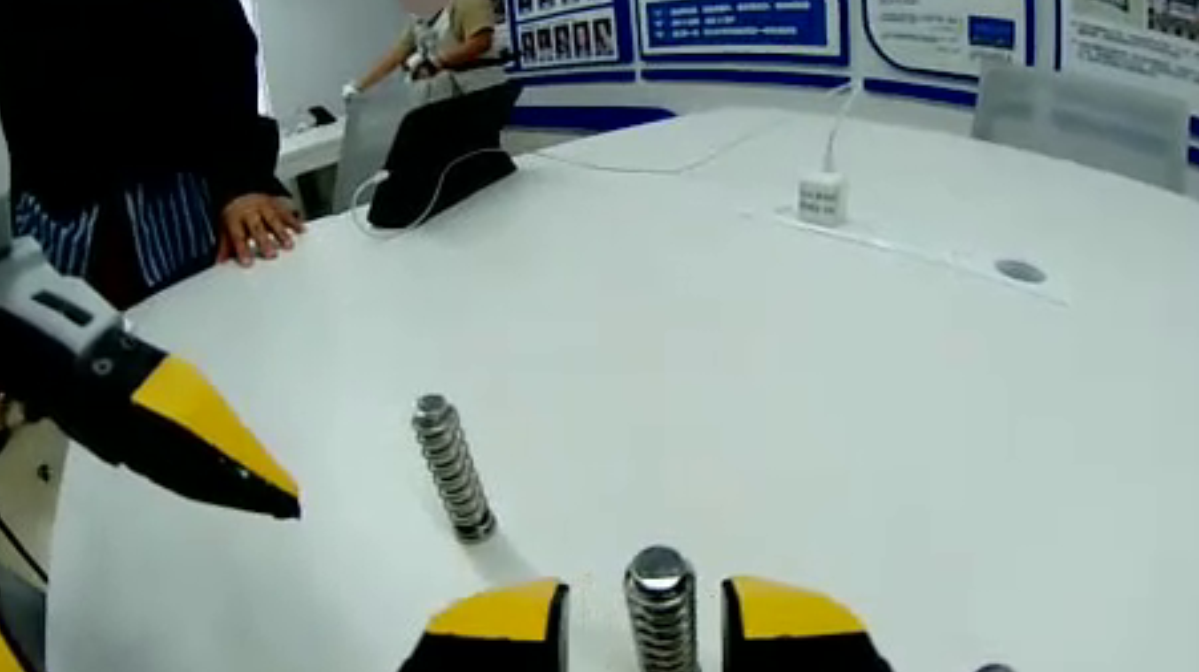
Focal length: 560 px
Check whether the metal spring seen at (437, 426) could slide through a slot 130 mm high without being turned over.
Yes.

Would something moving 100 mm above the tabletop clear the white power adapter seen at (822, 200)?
Yes.

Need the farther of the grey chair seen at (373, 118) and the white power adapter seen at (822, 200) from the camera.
grey chair

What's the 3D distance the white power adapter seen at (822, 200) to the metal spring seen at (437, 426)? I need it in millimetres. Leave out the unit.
359

